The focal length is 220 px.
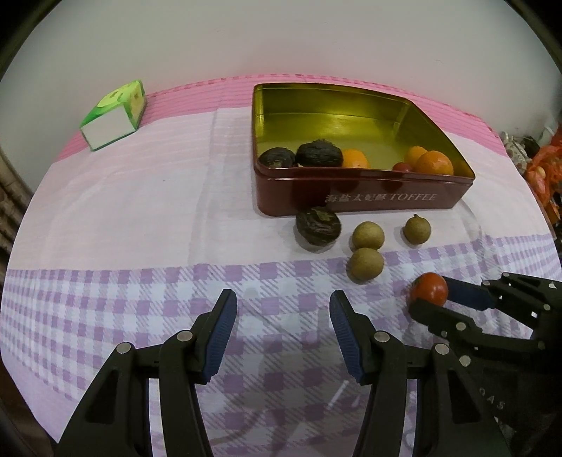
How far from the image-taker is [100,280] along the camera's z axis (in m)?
0.141

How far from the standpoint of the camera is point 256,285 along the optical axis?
149mm

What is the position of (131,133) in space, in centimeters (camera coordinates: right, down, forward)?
(-24.1, -16.8, 25.4)

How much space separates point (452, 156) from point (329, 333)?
24.6 cm

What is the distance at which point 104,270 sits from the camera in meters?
0.147

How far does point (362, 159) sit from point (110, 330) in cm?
26.2

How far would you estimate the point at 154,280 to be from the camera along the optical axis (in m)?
0.146

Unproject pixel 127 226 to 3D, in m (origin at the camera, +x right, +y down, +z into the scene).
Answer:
(-0.149, -0.011, 0.169)

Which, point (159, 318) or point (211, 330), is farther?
point (159, 318)

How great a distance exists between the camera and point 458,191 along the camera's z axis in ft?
0.548

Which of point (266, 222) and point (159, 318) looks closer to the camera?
point (159, 318)

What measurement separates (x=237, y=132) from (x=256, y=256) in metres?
0.169

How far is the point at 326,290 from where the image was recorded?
0.150 meters

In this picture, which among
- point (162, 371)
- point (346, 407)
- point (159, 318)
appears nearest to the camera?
point (162, 371)

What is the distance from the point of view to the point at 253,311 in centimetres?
14.0

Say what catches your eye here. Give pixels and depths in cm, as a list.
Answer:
- tomato (429, 288): 12.5 cm
- tabletop (116, 218): 17.4 cm

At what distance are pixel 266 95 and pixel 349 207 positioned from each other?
185 millimetres

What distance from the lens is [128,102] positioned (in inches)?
8.66
